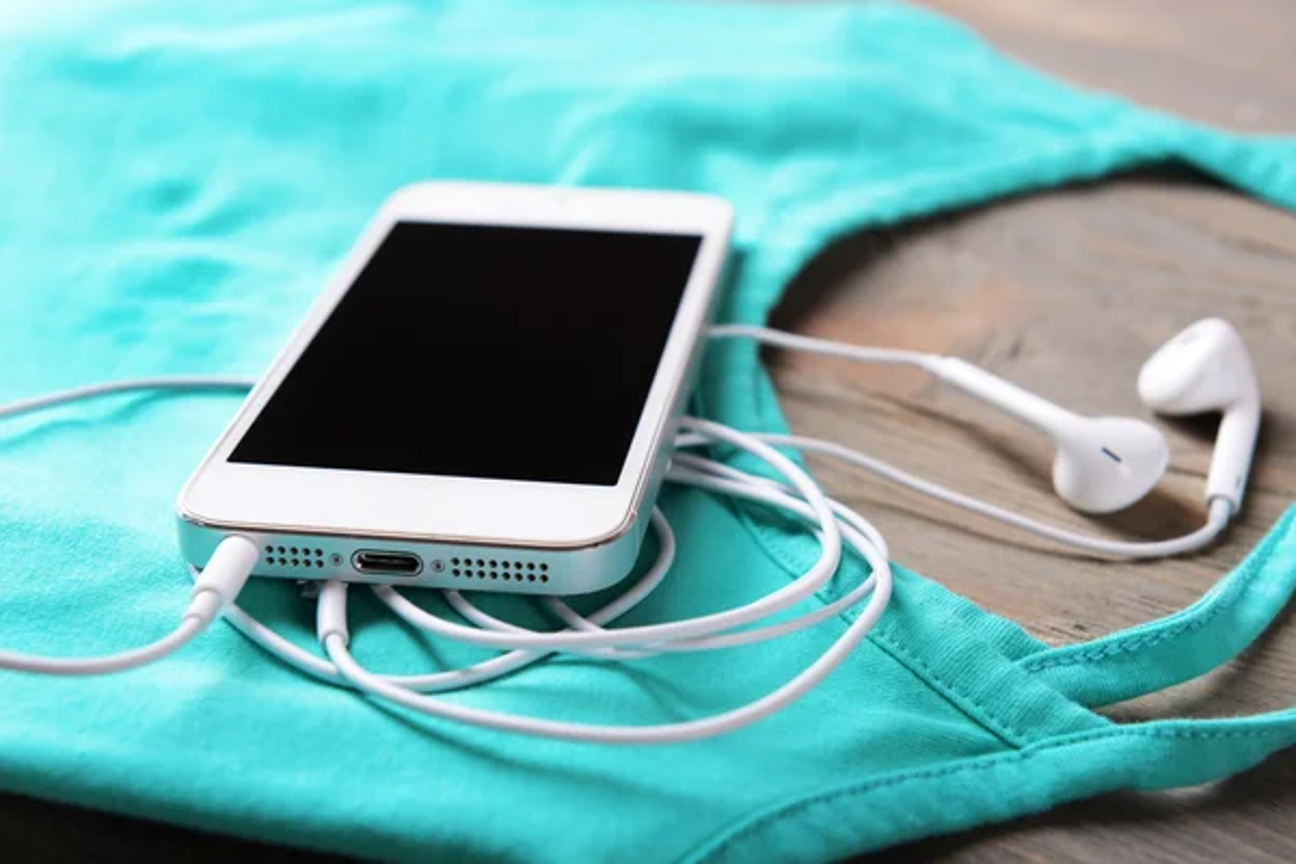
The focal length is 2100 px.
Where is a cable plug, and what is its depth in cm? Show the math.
Location: (223, 577)
Edges: (195, 616), (249, 541)
Apparent size = √((249 - 195)² + (616 - 541)²) = 92 px
Physical size ≈ 1.2 cm
Depth = focal length × physical size / apparent size = 2100 × 1.2 / 92 = 27.4 cm
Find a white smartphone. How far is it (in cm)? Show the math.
Location: (476, 392)
Edges: (195, 564), (731, 223)
Apparent size = √((731 - 195)² + (564 - 223)²) = 635 px
Physical size ≈ 9.1 cm
Depth = focal length × physical size / apparent size = 2100 × 9.1 / 635 = 30.1 cm
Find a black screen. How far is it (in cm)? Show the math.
Location: (484, 357)
Edges: (230, 456), (679, 301)
Apparent size = √((679 - 230)² + (456 - 301)²) = 475 px
Physical size ≈ 7.0 cm
Depth = focal length × physical size / apparent size = 2100 × 7.0 / 475 = 30.9 cm
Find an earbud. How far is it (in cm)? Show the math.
Location: (1078, 441)
Edges: (938, 361), (1152, 487)
Apparent size = √((1152 - 938)² + (487 - 361)²) = 248 px
Physical size ≈ 3.7 cm
Depth = focal length × physical size / apparent size = 2100 × 3.7 / 248 = 31.3 cm
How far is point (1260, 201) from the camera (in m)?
0.401
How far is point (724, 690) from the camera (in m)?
0.269
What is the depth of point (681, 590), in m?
0.287
